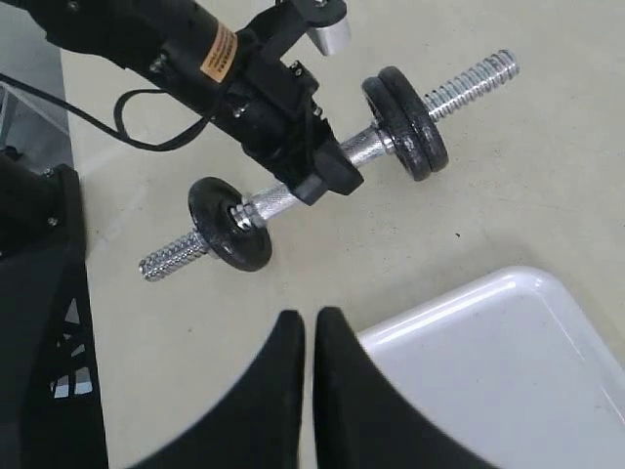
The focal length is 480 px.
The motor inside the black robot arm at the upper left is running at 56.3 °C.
### How far away from the viewer does pixel (615, 424) sit (cm)? A rough figure will do. Write numbers in words.
Thirty-one centimetres.

### Tell me if the orange-yellow sticker at (221, 53) is beyond 10 centimetres from the camera.
Yes.

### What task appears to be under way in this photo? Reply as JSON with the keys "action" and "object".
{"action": "grasping", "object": "dumbbell"}

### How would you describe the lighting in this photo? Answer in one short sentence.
The scene is evenly and brightly lit.

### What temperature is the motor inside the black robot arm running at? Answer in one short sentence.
The motor is running at 56.3 °C.

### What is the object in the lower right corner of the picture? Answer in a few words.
A white tray

